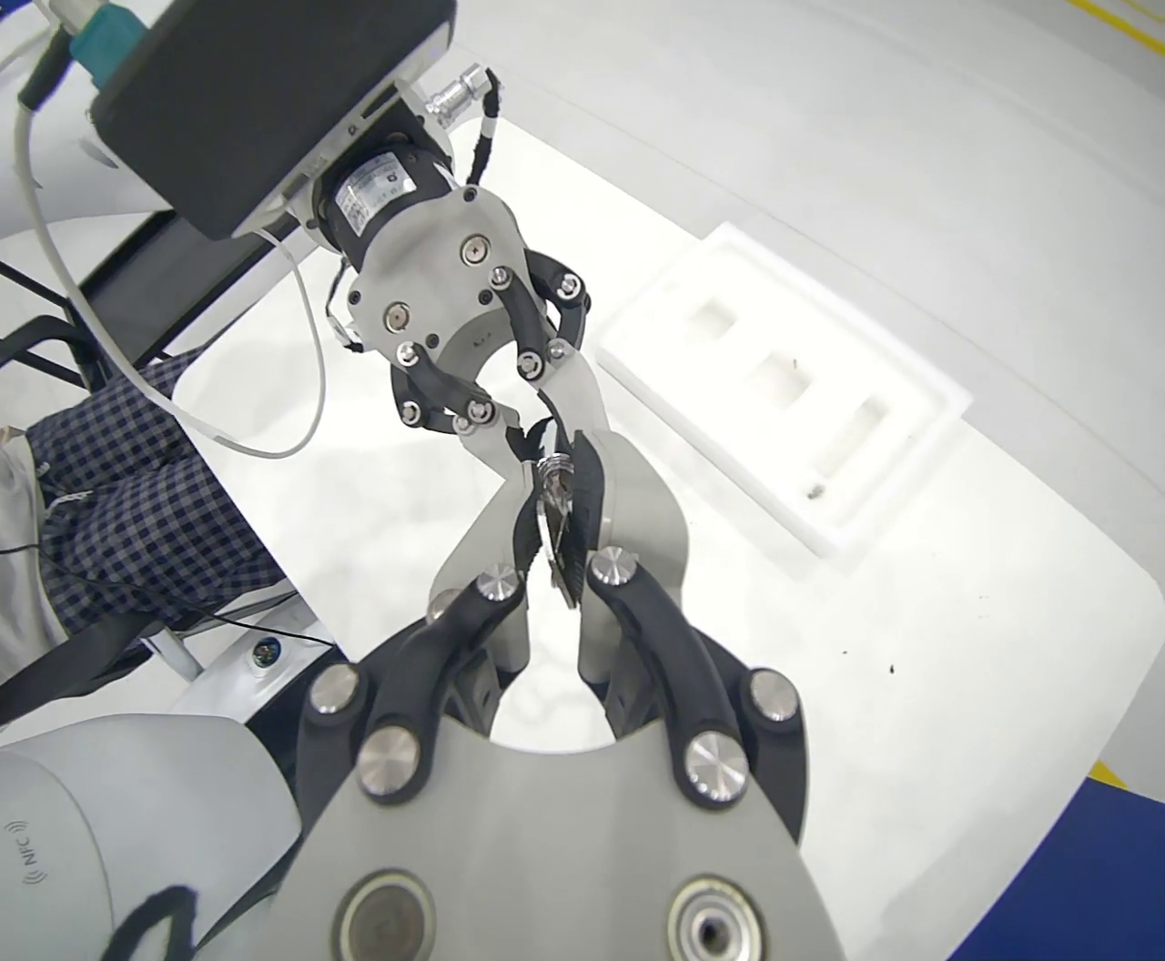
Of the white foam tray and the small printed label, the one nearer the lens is the small printed label.
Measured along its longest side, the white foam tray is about 31 cm.
